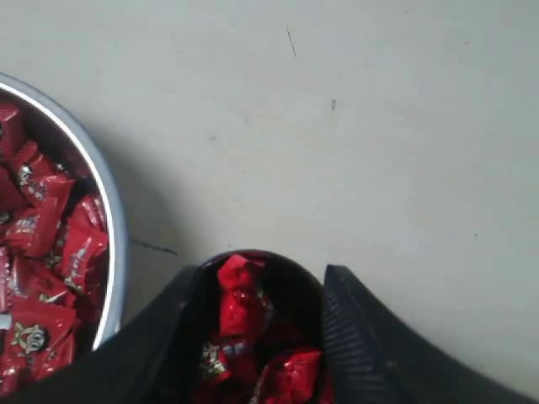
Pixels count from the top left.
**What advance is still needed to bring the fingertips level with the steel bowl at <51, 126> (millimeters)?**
109 millimeters

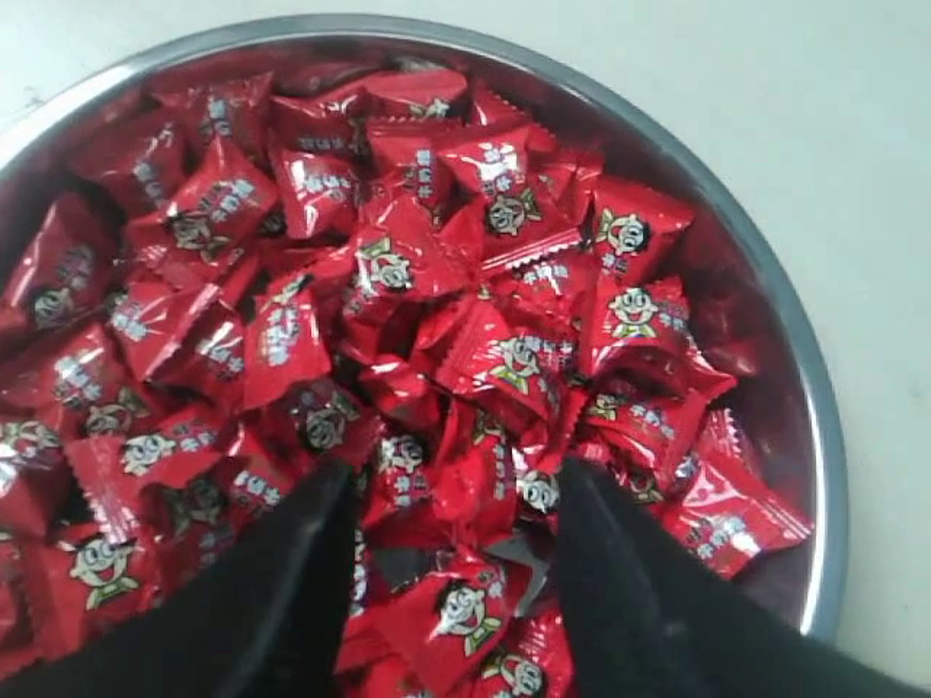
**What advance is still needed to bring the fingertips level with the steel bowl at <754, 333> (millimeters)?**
87 millimeters

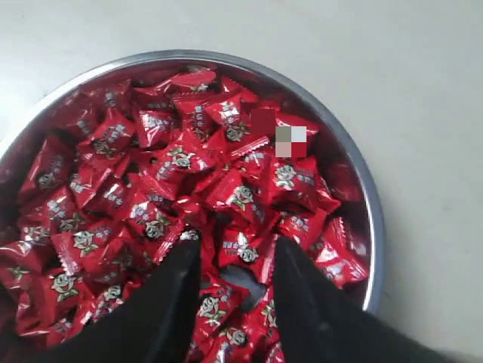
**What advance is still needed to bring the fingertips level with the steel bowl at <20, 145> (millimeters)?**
119 millimeters

